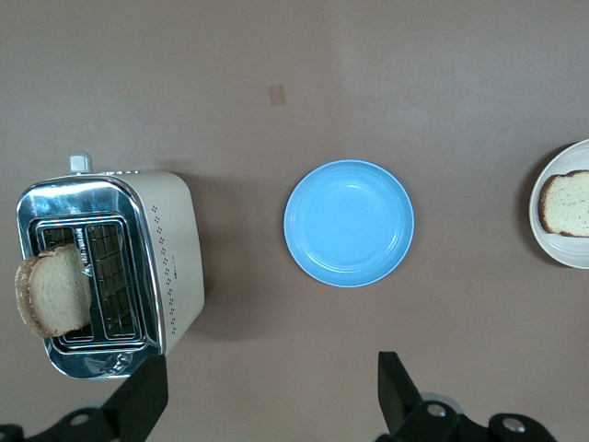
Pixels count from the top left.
[request] Looking at the gripper, is the cream-and-chrome toaster off to its left or its right?
[reply] Left
[request] Looking at the gripper, is the blue plate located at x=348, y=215 off to its left or its right?
[reply] Right
[request] Looking at the gripper, is the bread located at x=53, y=296 off to its left or its right?
[reply] Left
[request] From the hand camera, give the blue plate's vertical offset from the gripper centerline.
[reply] Up: 0.042 m
[request] Please estimate how far the cream-and-chrome toaster lies ahead of the gripper tips along its pointing axis.
[reply] 0.237 m
[request] Would moving the gripper 0.3 m in its pointing direction leave it still before the blue plate? (Y/N)
[reply] Y
[request] Report the distance the bread located at x=53, y=296 lies ahead of the fingertips along the gripper's heading.
[reply] 0.225 m
